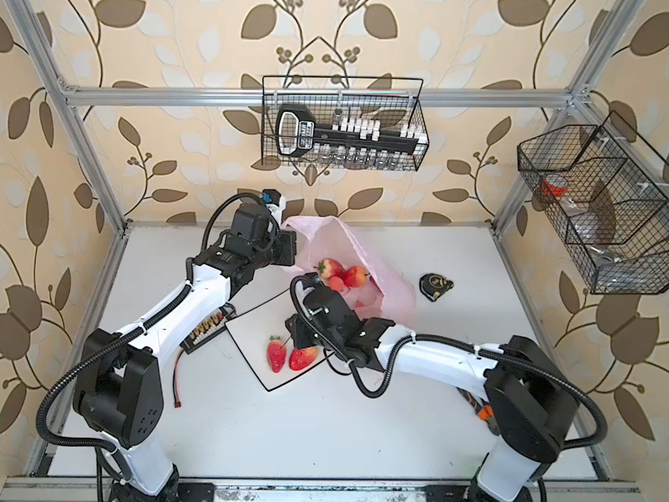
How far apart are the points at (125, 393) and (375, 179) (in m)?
0.901
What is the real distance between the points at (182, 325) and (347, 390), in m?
0.495
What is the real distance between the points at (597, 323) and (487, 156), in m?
0.489
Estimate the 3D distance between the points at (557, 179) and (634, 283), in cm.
30.5
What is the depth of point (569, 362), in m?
0.965
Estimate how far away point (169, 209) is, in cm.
123.0
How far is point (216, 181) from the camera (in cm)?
114.7
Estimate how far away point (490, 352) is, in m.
0.500
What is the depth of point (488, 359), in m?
0.497
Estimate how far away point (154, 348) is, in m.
0.480
